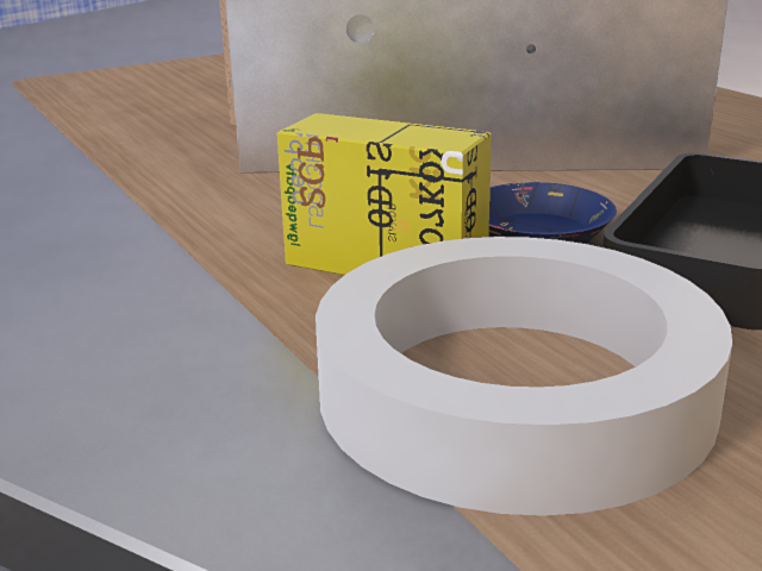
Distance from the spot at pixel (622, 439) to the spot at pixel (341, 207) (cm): 14.5
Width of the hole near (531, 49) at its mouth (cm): 0.4
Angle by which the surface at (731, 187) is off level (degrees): 90
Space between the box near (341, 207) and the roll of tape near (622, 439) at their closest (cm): 0.7
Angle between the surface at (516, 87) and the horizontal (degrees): 90
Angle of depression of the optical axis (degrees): 25
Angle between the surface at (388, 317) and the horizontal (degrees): 90
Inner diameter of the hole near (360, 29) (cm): 1.2
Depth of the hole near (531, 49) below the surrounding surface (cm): 0.7
